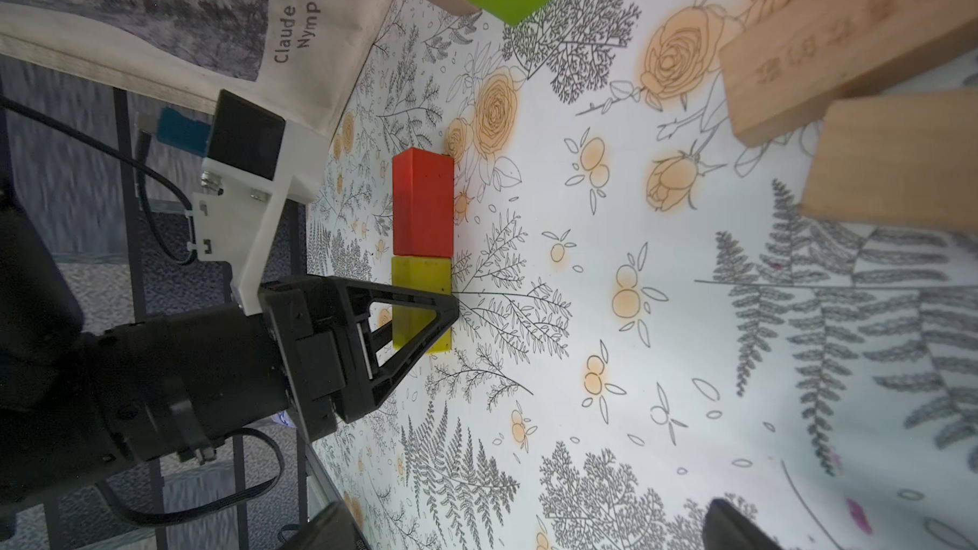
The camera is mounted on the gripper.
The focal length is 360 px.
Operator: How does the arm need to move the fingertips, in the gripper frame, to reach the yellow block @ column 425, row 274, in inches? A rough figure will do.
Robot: 2 inches to the left, 0 inches up, 6 inches forward
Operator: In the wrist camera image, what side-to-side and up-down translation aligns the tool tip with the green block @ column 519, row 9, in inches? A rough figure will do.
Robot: 0 inches to the left, 5 inches up
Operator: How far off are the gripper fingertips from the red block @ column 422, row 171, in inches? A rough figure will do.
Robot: around 8 inches
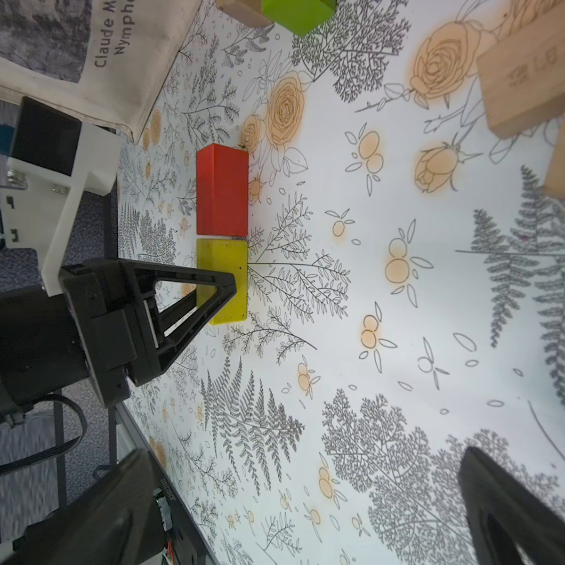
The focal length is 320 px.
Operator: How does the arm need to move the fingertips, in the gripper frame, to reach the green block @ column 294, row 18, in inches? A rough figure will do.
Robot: 0 inches to the left, 5 inches up, 6 inches forward
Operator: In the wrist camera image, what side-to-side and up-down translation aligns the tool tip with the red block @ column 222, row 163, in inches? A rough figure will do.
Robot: 2 inches to the left, 2 inches up
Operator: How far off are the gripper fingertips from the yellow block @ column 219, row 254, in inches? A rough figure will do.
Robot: around 7 inches
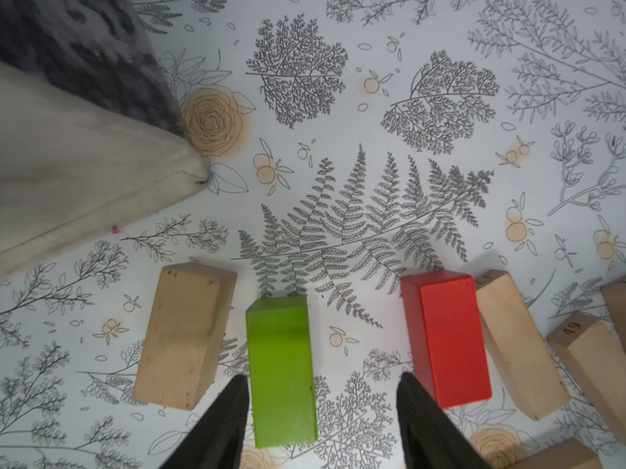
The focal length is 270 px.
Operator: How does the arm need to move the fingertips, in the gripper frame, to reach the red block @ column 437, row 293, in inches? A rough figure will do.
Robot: 2 inches to the right, 0 inches up, 2 inches forward
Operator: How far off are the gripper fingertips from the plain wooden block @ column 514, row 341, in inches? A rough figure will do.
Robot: around 5 inches
